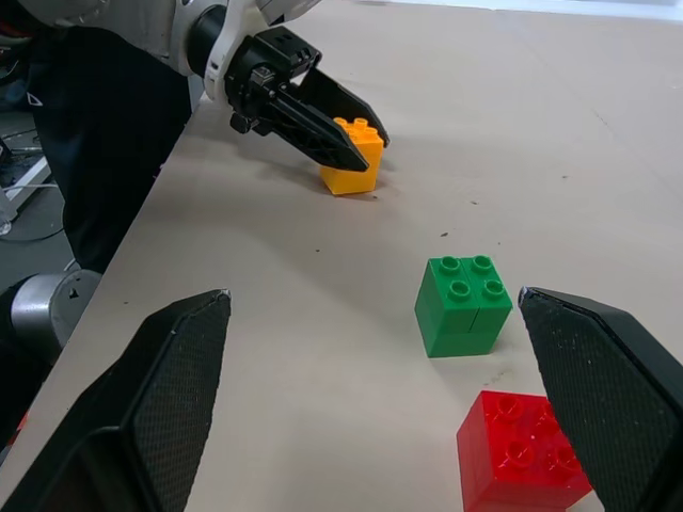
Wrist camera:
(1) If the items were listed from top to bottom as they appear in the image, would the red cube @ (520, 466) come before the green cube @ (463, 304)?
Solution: no
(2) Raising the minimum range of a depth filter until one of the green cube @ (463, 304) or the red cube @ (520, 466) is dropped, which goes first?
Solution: the red cube
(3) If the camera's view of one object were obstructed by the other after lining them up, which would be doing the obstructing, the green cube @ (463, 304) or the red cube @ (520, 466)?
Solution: the red cube
